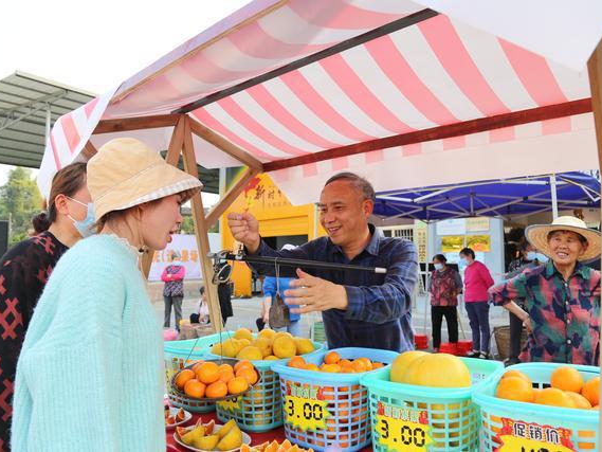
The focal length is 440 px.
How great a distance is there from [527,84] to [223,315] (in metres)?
7.10

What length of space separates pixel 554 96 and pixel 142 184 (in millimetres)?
2070

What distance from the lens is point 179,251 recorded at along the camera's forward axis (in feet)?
58.4

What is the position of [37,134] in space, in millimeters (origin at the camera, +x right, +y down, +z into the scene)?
(-9469, -3273, 15887)

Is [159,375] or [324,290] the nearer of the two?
[159,375]

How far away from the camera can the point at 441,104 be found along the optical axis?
240cm

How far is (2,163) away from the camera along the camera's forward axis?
63.2 ft

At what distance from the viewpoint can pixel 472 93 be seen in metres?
2.26

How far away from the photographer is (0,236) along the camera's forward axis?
14.4ft

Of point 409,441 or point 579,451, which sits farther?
point 409,441

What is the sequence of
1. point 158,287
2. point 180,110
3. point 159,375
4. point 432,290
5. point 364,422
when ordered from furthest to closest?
point 158,287 > point 432,290 > point 180,110 > point 364,422 > point 159,375

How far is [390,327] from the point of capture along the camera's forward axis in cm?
232

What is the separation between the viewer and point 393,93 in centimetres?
238

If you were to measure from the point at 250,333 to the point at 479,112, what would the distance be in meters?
1.77

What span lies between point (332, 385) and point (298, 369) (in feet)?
0.47

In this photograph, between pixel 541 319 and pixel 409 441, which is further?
pixel 541 319

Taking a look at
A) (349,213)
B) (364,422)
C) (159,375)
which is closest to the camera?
(159,375)

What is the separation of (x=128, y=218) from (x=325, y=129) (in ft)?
6.39

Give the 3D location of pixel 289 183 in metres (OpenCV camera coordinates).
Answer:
(-0.10, -0.35, 3.61)

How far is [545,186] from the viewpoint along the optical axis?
6.57 metres

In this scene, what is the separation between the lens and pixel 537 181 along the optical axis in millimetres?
6356

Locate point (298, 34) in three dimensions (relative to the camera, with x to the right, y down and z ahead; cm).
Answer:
(-1, -68, 155)

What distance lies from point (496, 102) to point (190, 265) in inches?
687
